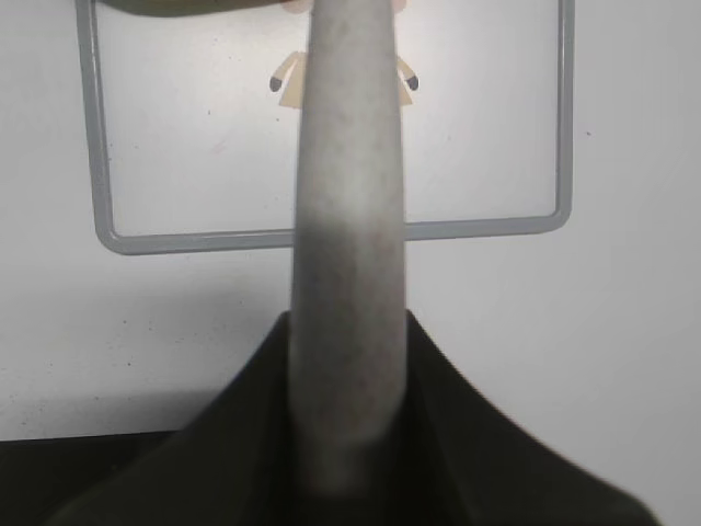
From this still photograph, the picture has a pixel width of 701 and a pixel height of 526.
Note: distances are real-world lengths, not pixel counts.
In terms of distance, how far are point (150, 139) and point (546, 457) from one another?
0.718 ft

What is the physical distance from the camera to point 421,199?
0.830ft

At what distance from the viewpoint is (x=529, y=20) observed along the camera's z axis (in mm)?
248

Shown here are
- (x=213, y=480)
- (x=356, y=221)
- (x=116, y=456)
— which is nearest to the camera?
(x=213, y=480)

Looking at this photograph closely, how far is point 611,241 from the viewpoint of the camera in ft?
0.880

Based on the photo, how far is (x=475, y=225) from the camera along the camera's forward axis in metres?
0.256

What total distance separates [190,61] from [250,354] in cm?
13.7

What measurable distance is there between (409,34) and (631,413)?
0.721 ft

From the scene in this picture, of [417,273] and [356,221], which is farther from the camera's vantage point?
[417,273]

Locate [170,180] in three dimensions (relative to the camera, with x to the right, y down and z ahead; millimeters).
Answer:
(-82, -28, 243)

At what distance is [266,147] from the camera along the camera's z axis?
0.244 meters

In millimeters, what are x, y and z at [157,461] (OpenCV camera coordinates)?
(-24, 27, 67)

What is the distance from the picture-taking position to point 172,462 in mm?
67

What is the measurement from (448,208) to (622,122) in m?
0.095

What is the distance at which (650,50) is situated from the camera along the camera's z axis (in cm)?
25.8

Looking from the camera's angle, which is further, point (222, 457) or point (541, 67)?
point (541, 67)

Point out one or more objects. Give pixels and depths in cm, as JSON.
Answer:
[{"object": "knife handle", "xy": [348, 275], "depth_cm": 8.4}]

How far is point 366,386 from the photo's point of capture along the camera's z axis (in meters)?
0.084
